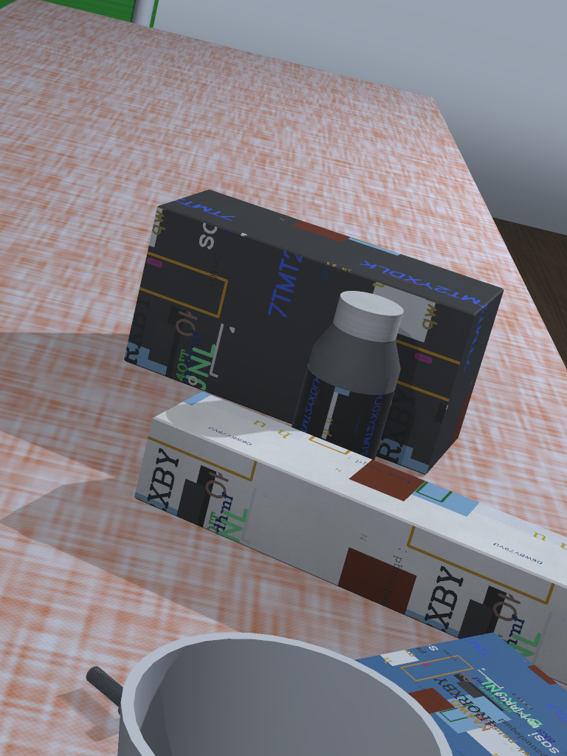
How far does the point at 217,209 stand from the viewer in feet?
2.50

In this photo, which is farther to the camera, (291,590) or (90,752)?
(291,590)

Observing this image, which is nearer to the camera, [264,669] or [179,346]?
[264,669]

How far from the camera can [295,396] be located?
74.0cm

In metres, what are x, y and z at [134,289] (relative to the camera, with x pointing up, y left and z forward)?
(0.054, 0.091, 0.888)

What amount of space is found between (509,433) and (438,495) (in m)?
0.22

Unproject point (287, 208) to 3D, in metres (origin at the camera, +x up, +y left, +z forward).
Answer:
(0.137, -0.003, 1.173)

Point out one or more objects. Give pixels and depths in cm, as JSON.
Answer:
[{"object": "box", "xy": [277, 297], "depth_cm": 73.0}]

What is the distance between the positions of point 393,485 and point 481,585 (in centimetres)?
6.0

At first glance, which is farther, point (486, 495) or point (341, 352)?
point (486, 495)

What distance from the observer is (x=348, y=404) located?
2.159 ft

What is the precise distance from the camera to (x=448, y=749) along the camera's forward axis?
35.2 cm

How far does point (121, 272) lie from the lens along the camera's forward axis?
912 mm

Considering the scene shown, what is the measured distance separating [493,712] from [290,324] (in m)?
0.29

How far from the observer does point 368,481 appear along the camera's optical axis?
1.973 feet

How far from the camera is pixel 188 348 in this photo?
0.76m

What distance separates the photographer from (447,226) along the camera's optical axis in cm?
125.2

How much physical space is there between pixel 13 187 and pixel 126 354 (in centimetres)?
31.1
